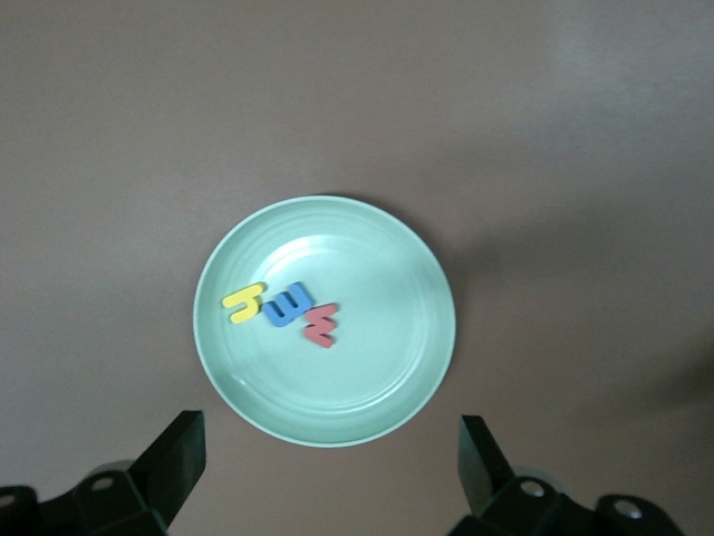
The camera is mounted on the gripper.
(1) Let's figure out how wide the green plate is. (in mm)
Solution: 198
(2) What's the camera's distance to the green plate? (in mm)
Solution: 359
